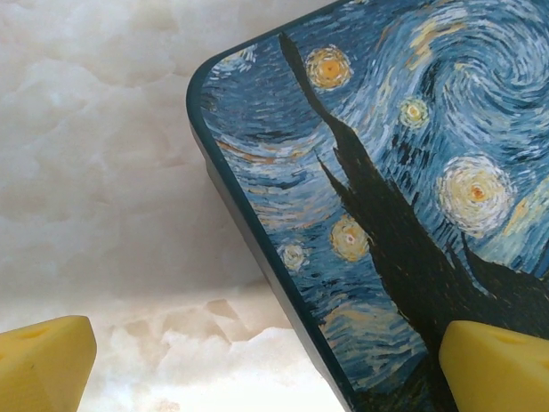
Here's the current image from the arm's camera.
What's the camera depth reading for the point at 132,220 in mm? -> ~156 millimeters
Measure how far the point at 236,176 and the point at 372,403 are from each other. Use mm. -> ~67 millimeters
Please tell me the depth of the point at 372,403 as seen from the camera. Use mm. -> ~88 millimeters
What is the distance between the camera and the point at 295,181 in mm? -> ~92 millimeters
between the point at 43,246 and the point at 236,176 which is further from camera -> the point at 43,246
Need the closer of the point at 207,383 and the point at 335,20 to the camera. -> the point at 335,20
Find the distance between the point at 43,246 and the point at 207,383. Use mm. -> ~94 millimeters
